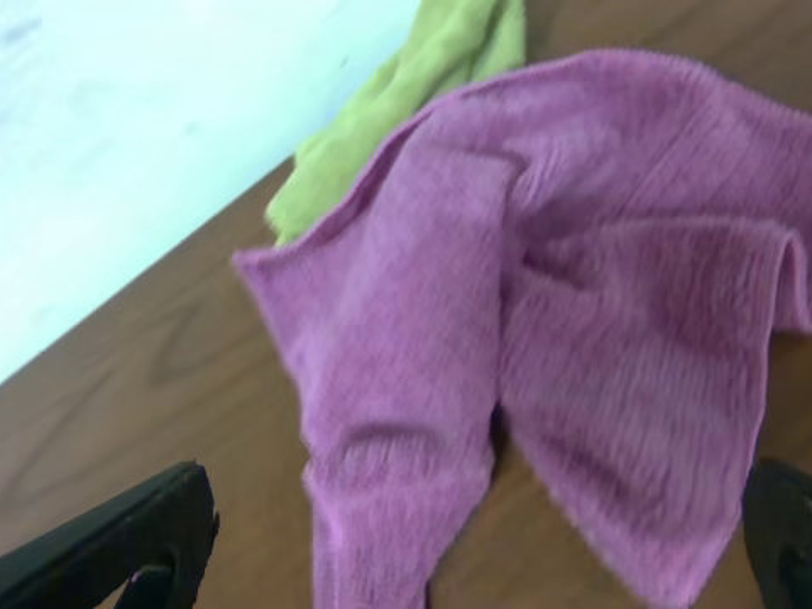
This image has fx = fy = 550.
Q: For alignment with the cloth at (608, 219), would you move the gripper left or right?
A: right
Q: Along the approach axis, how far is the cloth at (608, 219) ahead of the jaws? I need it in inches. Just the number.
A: 5.0
